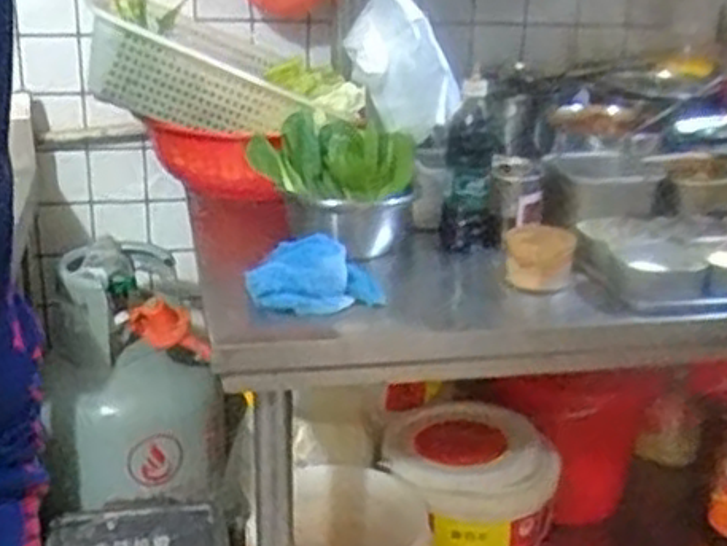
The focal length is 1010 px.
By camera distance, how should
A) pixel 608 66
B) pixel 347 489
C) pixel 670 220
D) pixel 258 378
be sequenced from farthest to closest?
pixel 608 66 > pixel 347 489 > pixel 670 220 > pixel 258 378

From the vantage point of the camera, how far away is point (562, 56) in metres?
1.847

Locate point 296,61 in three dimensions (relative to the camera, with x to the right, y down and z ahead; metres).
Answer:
(-0.117, -0.369, 1.763)

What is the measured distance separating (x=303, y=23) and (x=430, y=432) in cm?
72.4

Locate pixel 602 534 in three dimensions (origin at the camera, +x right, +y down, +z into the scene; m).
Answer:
(0.477, 0.523, 2.044)

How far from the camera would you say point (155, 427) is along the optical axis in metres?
1.614

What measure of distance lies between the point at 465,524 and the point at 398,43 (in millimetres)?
729

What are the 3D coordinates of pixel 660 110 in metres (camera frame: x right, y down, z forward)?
(0.475, -0.259, 1.641)

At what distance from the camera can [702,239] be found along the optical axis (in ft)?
4.264

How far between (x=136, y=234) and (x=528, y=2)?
32.47 inches

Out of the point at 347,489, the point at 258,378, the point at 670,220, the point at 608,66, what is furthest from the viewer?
the point at 608,66

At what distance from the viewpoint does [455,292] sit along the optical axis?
1387 mm

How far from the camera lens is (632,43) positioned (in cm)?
183.9

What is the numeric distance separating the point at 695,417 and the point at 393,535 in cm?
68.4

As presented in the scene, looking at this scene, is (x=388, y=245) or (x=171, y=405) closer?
(x=388, y=245)

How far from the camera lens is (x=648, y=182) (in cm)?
139.1

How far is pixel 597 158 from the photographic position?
1480mm

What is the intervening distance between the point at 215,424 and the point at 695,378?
89.1 centimetres

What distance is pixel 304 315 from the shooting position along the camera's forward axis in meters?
1.186

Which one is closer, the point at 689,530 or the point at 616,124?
the point at 616,124

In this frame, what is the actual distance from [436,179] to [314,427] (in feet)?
1.411

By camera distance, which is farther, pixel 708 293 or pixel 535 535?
pixel 535 535

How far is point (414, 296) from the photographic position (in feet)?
4.645
